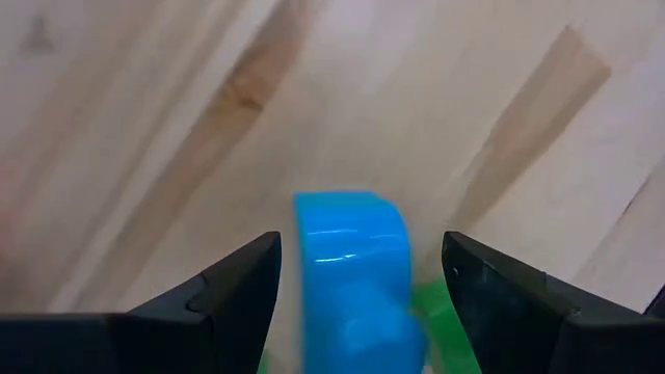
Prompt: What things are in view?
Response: A glossy blue object, something green partly hidden behind a gripper finger, two black gripper fingers and a pale wood-grain surface.

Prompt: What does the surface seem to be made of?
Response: It seems to be made of wood.

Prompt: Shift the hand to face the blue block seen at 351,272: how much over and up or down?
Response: Correction is 0.5 cm left and 0.1 cm down.

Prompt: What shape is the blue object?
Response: Blocky, with a rounded top corner

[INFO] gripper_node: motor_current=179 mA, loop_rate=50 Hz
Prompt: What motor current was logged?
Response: 179 mA

